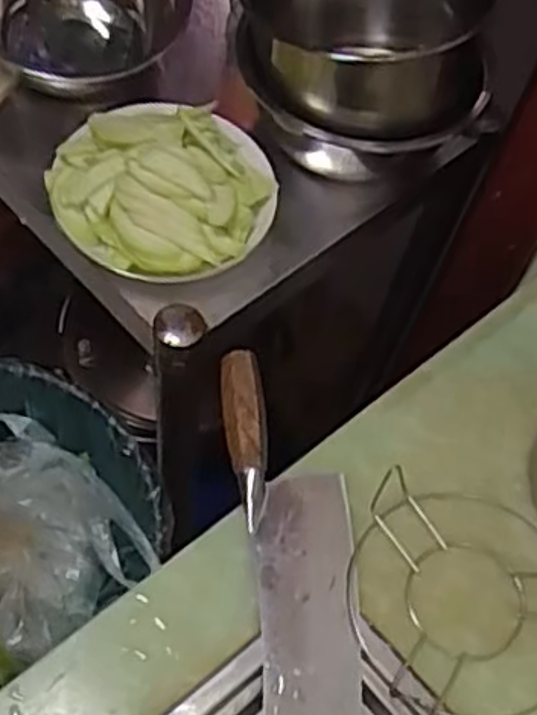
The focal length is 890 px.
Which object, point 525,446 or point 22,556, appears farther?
point 22,556

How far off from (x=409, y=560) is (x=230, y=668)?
143mm

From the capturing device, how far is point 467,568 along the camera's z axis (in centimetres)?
59.9

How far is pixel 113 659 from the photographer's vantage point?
0.550m

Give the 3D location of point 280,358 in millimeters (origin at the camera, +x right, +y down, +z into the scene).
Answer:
(16, 3, 1243)

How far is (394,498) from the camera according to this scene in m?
0.608

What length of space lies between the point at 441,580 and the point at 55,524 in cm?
31.5

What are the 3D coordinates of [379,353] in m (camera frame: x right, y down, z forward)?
(0.143, -0.003, 1.157)

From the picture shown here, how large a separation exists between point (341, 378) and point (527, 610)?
25.64 inches

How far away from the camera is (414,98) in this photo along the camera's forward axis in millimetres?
722

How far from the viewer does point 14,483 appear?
0.714m

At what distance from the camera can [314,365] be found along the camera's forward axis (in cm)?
122.7

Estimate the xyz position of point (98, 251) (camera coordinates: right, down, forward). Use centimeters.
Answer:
(-13.2, -8.1, 68.8)

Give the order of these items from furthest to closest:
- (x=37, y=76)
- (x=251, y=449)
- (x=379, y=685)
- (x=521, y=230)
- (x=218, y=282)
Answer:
(x=521, y=230) → (x=37, y=76) → (x=218, y=282) → (x=251, y=449) → (x=379, y=685)

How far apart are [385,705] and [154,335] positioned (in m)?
0.315

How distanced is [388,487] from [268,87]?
34.7cm

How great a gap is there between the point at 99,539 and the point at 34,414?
13.1 cm

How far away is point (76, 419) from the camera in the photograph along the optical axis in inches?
27.98

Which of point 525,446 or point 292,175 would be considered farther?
point 292,175

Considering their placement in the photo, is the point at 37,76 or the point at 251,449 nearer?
the point at 251,449

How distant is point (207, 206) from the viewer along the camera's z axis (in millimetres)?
686

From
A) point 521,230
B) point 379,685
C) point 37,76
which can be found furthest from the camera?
point 521,230

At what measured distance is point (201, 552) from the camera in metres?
0.589
